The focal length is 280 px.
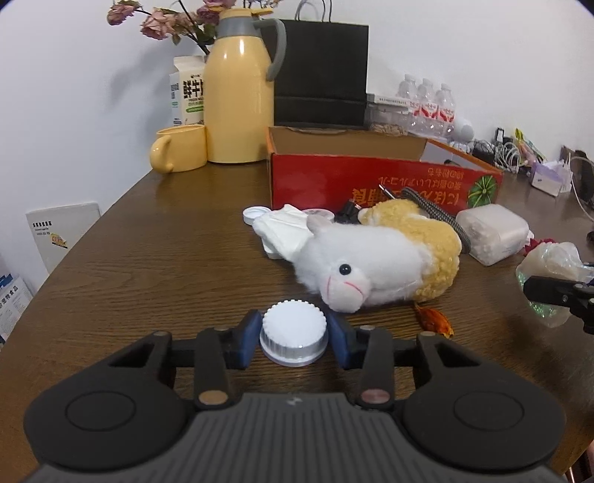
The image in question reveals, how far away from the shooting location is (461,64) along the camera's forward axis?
24.01 inches

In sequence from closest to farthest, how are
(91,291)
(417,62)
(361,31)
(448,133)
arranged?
(91,291) < (361,31) < (417,62) < (448,133)

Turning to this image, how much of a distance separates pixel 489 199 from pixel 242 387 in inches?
15.17

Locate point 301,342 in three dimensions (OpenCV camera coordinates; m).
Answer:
(0.003, 0.049, 0.140)

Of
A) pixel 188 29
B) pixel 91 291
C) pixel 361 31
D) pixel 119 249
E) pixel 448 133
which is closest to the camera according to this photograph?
pixel 91 291

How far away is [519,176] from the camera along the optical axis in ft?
2.14

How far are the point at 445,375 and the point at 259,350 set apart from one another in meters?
0.11

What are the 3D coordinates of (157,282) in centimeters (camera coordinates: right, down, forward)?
(-11.3, 2.8, 20.6)

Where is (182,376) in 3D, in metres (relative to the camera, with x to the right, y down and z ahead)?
(-0.064, 0.072, 0.135)

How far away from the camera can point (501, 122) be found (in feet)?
2.32

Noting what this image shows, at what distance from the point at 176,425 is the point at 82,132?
95.5 cm

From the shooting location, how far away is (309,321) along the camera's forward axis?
149 millimetres

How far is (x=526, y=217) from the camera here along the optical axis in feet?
1.19

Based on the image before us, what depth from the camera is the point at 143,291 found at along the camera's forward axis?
0.20 meters

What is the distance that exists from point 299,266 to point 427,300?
104mm

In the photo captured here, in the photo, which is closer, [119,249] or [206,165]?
[119,249]

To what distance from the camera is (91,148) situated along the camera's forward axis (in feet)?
2.15

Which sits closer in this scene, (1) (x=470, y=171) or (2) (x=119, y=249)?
(2) (x=119, y=249)

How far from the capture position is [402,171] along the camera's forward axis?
0.28m

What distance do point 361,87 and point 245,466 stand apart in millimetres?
685

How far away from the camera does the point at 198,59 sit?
475mm

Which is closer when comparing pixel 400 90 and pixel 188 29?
pixel 188 29

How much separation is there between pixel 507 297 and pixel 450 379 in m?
0.20
